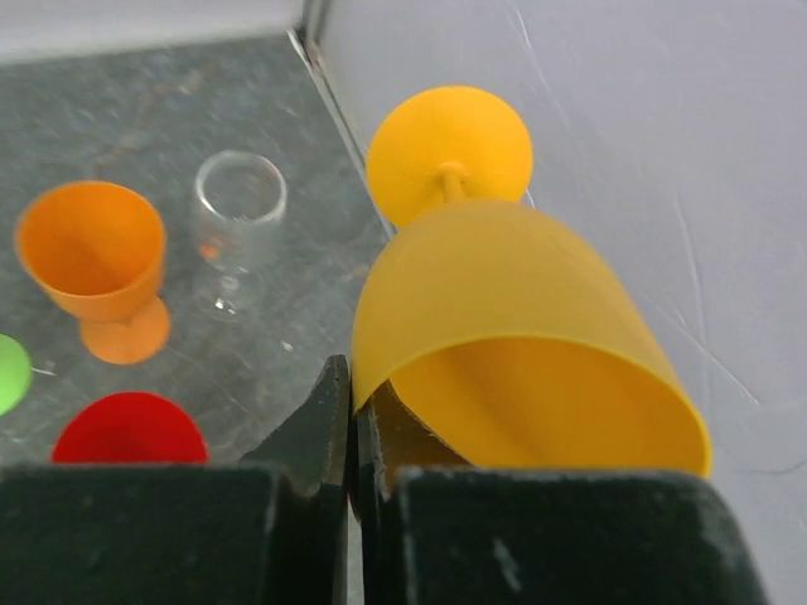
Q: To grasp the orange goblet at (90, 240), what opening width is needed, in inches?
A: Around 3.2 in, I'd say.
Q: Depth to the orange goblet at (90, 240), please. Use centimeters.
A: Around 38.1 cm.
